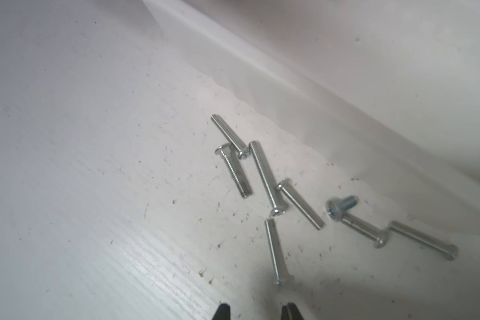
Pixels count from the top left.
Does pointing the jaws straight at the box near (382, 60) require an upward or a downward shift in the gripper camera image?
I'd say up.

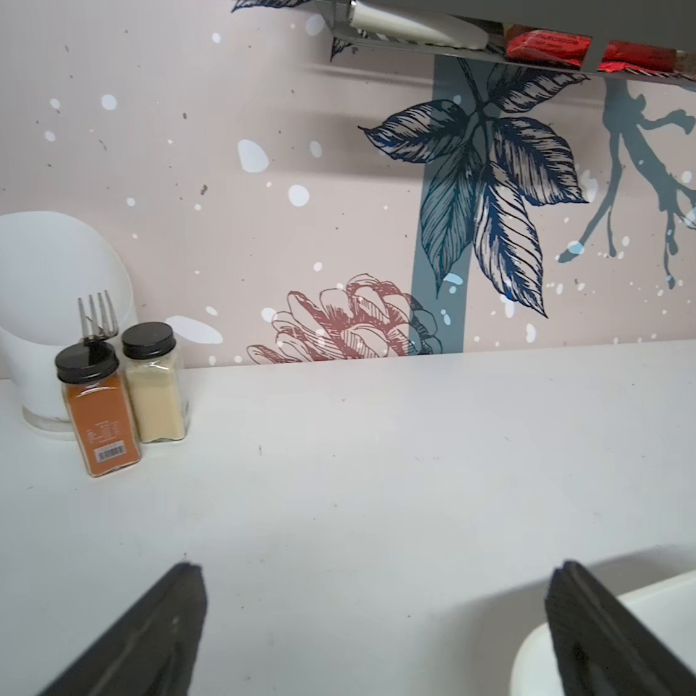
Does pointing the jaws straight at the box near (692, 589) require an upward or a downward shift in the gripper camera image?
I'd say down.

